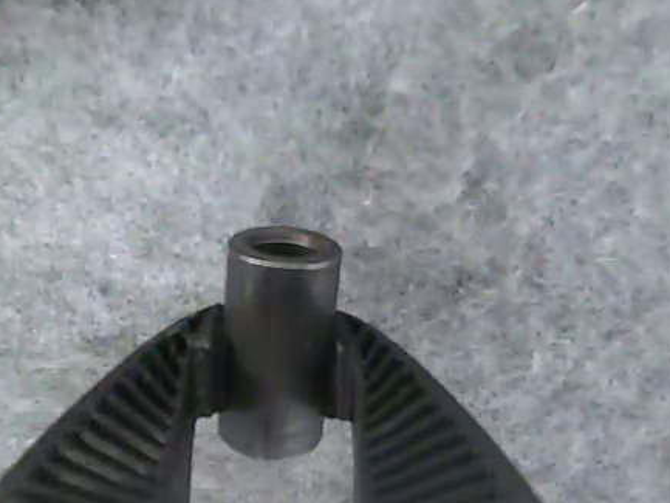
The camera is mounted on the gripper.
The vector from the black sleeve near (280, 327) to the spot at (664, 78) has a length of 0.09 metres.
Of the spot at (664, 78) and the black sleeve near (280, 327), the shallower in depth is the black sleeve near (280, 327).
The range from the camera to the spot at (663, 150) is 0.14 metres.
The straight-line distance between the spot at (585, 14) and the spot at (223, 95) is 0.07 metres.
